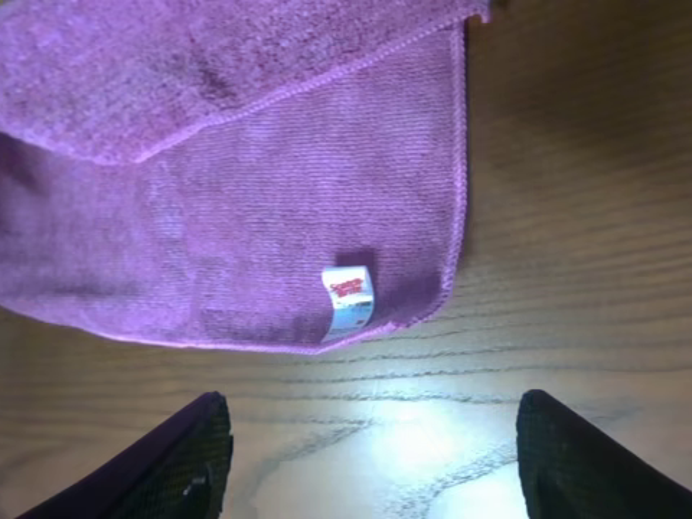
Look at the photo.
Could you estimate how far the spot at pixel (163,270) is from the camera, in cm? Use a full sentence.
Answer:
In this image, the depth of the spot at pixel (163,270) is roughly 25.0 cm.
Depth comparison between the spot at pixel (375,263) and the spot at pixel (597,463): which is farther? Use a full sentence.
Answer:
Of the spot at pixel (375,263) and the spot at pixel (597,463), the one farther from the camera is the spot at pixel (375,263).
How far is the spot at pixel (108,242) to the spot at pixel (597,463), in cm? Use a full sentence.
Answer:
The spot at pixel (597,463) lies at a distance from the spot at pixel (108,242) of about 26.0 cm.
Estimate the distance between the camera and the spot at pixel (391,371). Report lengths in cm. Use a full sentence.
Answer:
By my estimate, the spot at pixel (391,371) is 21.2 cm from the camera.
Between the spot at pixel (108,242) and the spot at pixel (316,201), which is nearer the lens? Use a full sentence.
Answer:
Comparing how far the spot at pixel (316,201) and the spot at pixel (108,242) are from the camera, the nearer is the spot at pixel (316,201).
